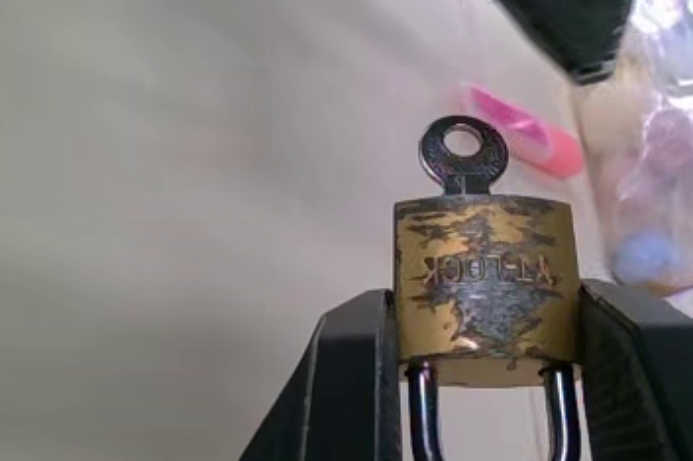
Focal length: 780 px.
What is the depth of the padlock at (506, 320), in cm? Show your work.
True span: about 2.2 cm
Edges: (397, 320), (576, 320)
Span in pixels = 576 - 397 = 179 px
Depth = focal length * true span / span in pixels = 780 * 2.2 / 179 = 9.6 cm
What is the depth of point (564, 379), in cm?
9.8
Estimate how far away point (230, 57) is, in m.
0.295
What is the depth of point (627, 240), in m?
0.481
